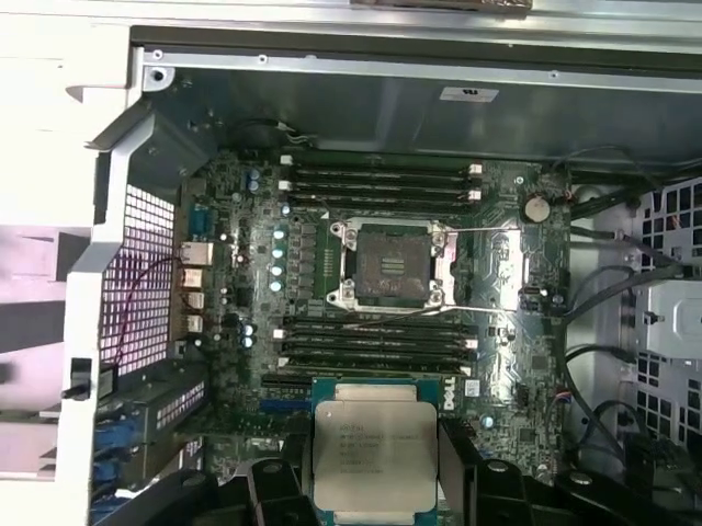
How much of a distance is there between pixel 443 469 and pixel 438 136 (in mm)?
240

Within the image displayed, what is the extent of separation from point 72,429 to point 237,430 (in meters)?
0.11

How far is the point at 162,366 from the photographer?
0.991ft

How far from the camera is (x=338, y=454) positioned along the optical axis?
14.7 cm

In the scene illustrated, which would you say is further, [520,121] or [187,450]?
[187,450]

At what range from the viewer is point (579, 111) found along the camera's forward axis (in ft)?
0.81

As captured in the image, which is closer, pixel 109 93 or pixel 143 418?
pixel 109 93

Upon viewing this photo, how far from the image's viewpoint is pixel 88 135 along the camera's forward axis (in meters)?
0.21

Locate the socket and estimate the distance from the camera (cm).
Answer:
(389, 264), 34.9 cm

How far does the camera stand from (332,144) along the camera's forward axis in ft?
1.11

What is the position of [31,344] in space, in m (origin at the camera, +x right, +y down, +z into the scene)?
(-0.209, 0.050, 0.281)

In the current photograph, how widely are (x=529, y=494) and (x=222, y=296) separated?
0.29 meters

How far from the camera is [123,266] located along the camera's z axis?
0.25m

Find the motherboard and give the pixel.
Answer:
[241, 284]

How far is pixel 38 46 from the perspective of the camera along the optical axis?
1.237ft

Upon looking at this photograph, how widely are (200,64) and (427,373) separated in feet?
0.87

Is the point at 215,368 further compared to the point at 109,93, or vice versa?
the point at 215,368

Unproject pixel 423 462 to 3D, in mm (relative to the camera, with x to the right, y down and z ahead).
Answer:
(25, 66, 147)

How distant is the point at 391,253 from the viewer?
0.35m
